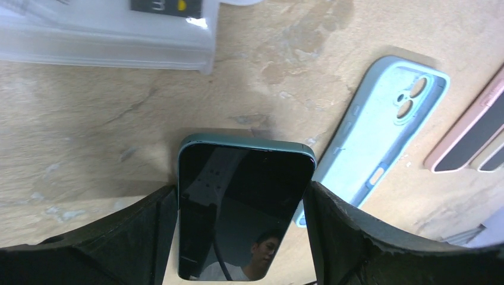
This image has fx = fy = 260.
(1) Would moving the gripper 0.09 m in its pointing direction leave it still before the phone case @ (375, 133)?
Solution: No.
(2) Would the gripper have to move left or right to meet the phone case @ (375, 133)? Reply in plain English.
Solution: The phone case @ (375, 133) lies to the gripper's right.
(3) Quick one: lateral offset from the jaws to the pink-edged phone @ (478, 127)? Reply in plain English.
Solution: Seen from the wrist camera, the pink-edged phone @ (478, 127) is offset from the fingertips by 0.225 m right.
